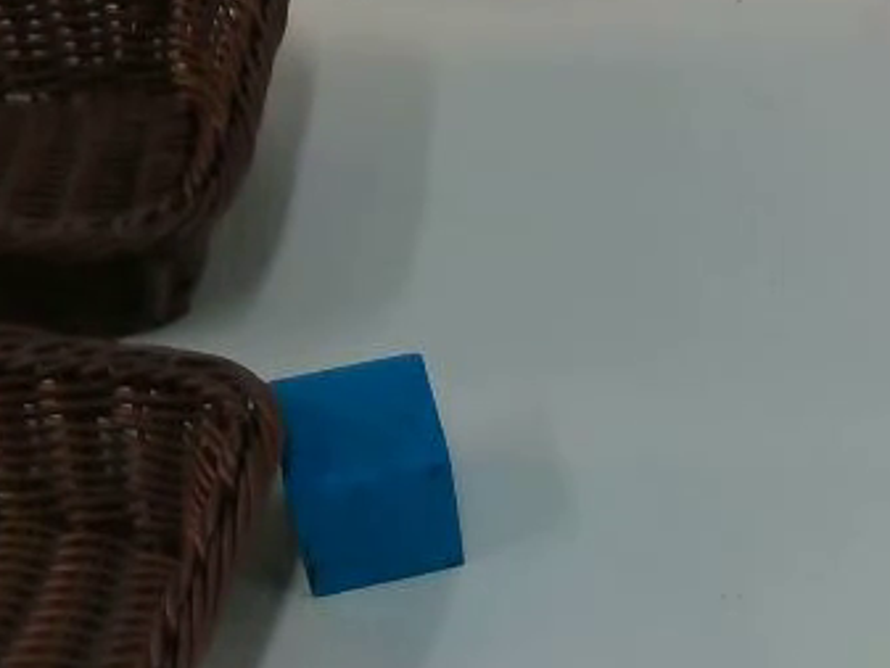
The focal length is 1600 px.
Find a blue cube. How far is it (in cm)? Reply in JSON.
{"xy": [368, 471], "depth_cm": 46.9}
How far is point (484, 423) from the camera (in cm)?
54.7
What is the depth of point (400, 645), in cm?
48.7
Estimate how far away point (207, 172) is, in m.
0.530
